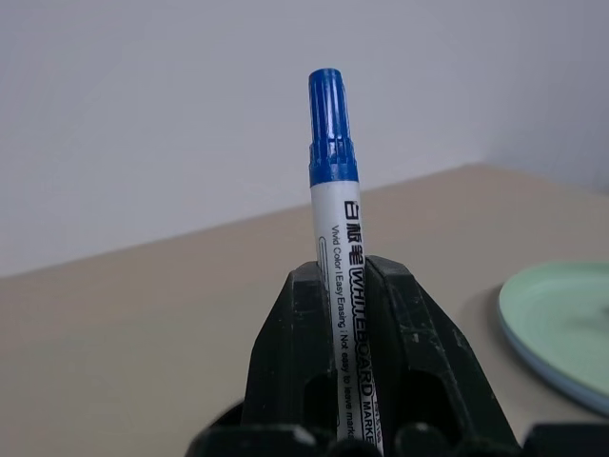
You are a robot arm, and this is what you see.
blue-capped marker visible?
yes
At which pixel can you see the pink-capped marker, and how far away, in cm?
I can't see the pink-capped marker here.
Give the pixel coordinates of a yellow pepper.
This photo doesn't show any yellow pepper.
